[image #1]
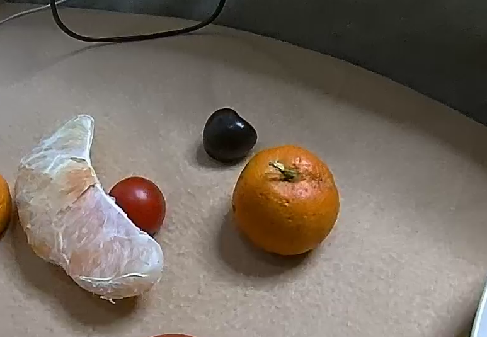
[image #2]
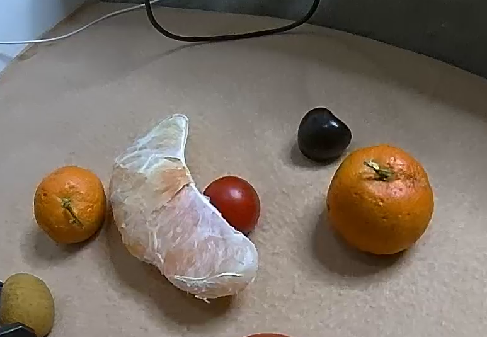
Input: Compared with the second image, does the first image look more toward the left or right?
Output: right
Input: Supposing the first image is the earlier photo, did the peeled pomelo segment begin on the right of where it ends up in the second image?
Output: no
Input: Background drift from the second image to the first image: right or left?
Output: left
